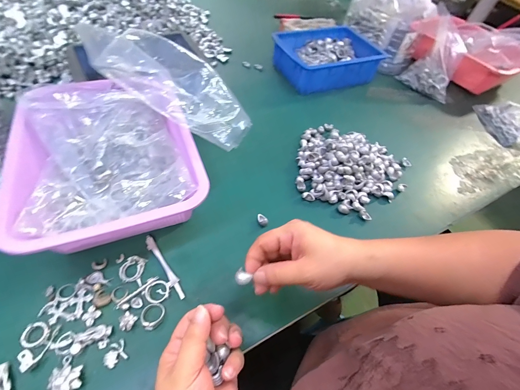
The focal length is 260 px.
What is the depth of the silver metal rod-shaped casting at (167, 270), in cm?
32.8
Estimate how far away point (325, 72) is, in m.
0.617
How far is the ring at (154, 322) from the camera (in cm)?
29.0
